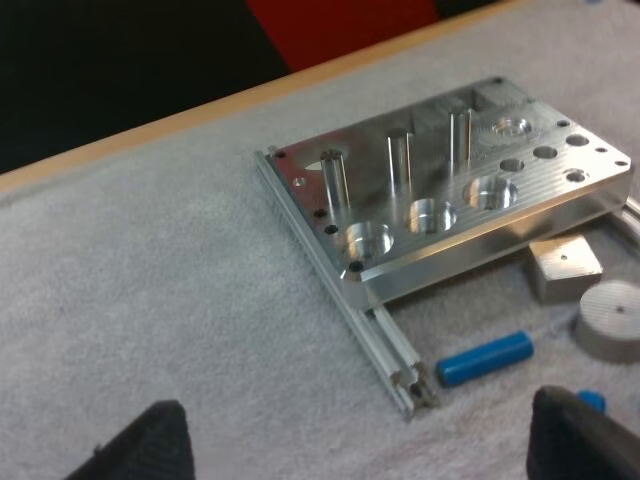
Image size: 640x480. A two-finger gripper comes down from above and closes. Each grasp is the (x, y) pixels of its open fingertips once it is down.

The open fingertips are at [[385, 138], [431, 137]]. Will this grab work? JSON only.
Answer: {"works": false, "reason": "misses"}

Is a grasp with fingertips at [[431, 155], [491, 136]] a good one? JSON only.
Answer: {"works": true}

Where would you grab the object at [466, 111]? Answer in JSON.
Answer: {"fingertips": [[435, 145], [484, 143]]}

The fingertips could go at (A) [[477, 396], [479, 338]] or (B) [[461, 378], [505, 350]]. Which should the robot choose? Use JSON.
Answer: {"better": "A", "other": "too_narrow"}

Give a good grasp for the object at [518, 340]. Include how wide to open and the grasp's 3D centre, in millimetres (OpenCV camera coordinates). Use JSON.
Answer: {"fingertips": [[470, 343], [499, 386]], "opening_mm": 39, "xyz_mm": [103, 77, 415]}

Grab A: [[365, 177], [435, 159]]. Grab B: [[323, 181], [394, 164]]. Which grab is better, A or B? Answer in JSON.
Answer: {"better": "A", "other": "finger_hits_object"}

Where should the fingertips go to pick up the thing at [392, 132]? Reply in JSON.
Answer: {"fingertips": [[384, 151], [418, 181]]}

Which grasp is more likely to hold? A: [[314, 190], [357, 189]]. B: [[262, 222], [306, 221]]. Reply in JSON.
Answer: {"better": "A", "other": "misses"}

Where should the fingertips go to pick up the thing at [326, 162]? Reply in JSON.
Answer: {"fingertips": [[311, 191], [360, 183]]}

